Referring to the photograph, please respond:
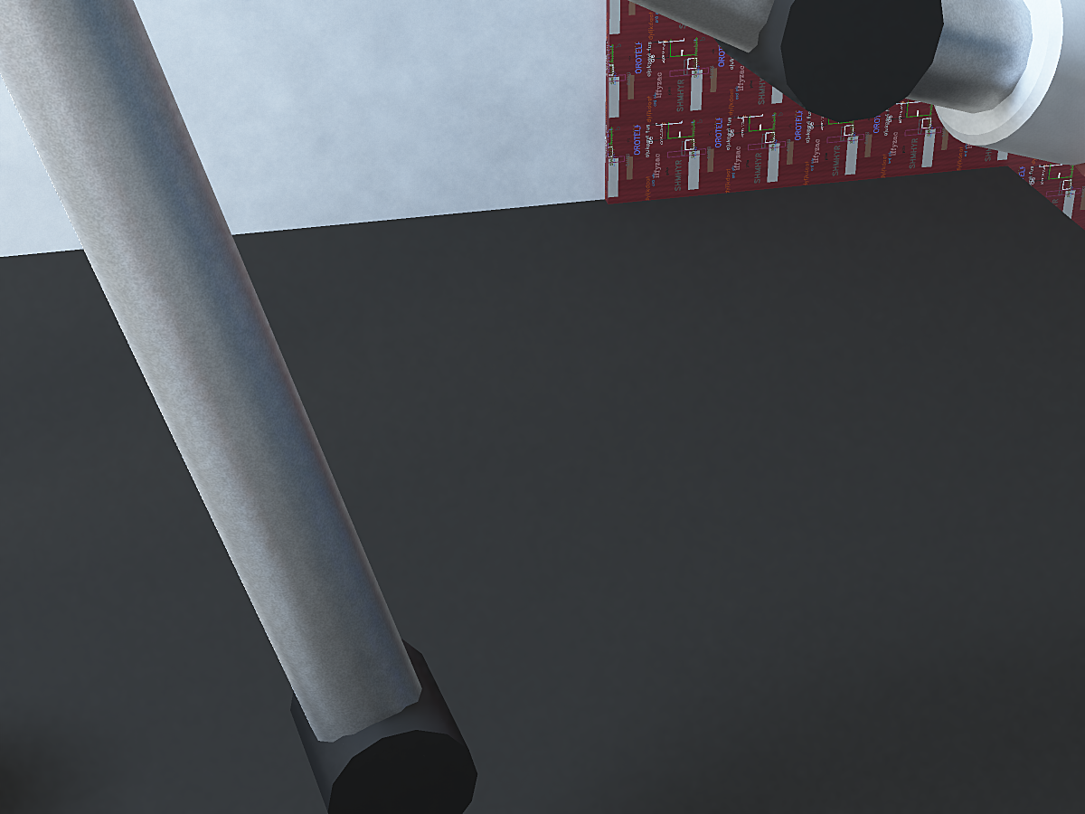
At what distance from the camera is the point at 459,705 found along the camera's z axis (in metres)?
0.847

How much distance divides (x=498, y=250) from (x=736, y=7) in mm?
779

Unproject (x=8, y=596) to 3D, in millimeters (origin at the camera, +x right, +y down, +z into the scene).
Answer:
(-279, 99, 929)

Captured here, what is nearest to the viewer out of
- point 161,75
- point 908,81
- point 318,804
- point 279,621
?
point 161,75

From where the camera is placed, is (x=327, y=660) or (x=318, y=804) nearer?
(x=327, y=660)

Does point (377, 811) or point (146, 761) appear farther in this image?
point (146, 761)

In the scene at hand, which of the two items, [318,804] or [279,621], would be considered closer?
[279,621]

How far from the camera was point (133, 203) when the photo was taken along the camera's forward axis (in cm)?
50.1

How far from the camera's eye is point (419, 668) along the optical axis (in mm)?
657

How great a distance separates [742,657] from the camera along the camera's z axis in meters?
0.877

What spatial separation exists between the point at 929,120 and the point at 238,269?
96.8 cm

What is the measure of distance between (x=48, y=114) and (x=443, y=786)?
10.92 inches

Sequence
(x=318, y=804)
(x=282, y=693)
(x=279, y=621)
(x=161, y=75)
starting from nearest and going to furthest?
(x=161, y=75) → (x=279, y=621) → (x=318, y=804) → (x=282, y=693)

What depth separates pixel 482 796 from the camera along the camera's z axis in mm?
792

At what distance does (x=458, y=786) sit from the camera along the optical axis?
0.633 meters

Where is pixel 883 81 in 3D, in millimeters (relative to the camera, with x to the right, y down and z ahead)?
(104, -99, 541)

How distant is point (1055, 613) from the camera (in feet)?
2.973

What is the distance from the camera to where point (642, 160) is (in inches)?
53.59

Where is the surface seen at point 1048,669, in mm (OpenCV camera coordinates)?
(246, 128, 866)

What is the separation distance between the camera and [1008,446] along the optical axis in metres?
1.051

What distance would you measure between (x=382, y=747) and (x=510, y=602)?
12.17 inches

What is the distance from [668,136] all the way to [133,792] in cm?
73.1

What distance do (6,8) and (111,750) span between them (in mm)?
445
